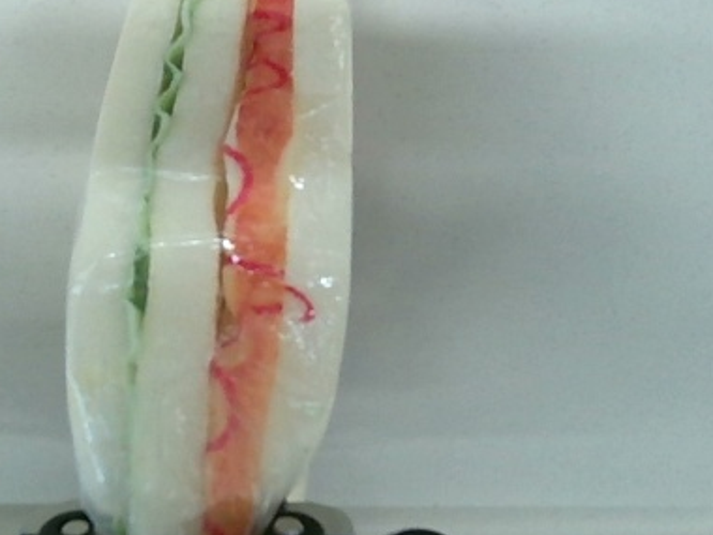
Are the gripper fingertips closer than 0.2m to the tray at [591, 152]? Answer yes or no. Yes
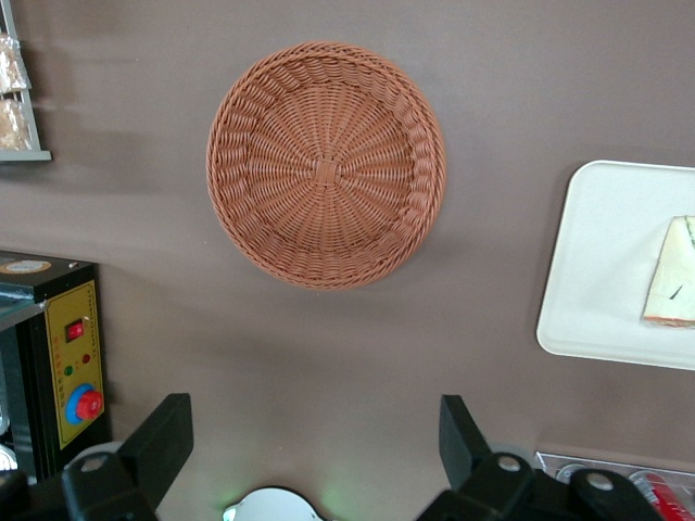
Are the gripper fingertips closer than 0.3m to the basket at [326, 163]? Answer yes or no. No
